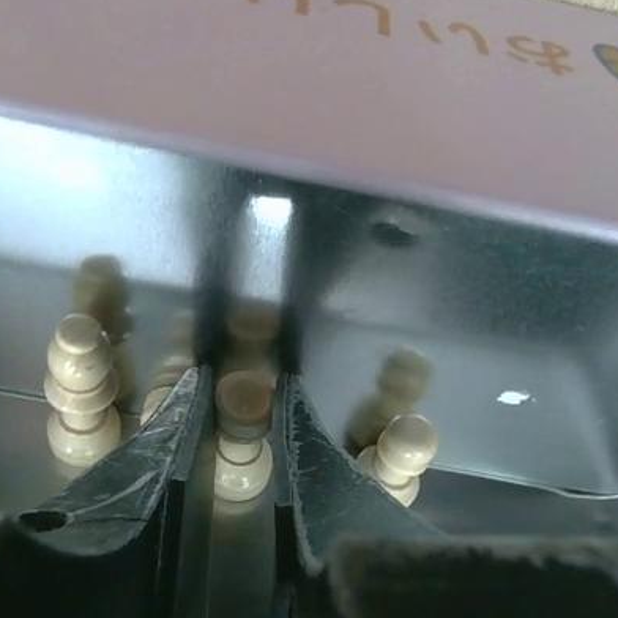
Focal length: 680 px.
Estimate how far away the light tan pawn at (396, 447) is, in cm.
14.3
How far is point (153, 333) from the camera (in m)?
0.144
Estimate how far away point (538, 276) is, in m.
0.125
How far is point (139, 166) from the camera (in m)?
0.113
